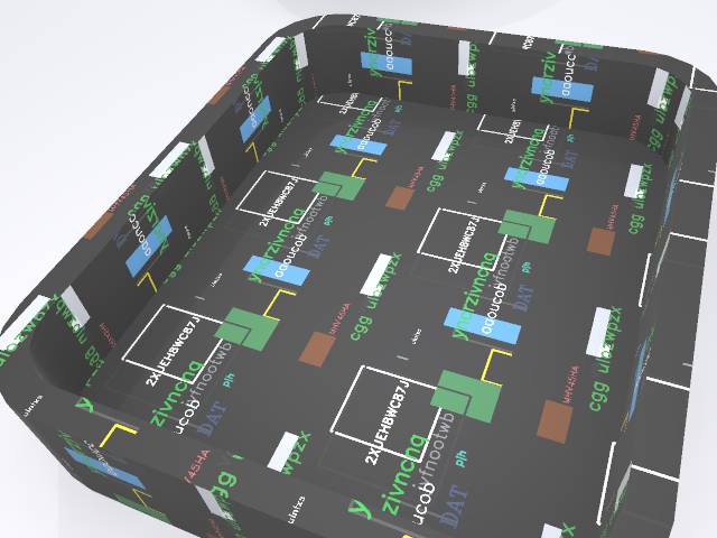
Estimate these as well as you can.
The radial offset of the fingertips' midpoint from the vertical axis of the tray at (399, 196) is 81 millimetres.
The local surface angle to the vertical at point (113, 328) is 0 degrees.
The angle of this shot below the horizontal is 48 degrees.
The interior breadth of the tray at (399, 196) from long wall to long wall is 121 millimetres.
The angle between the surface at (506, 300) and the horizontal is 0 degrees.
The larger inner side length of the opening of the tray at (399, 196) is 146 millimetres.
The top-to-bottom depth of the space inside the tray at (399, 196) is 26 millimetres.
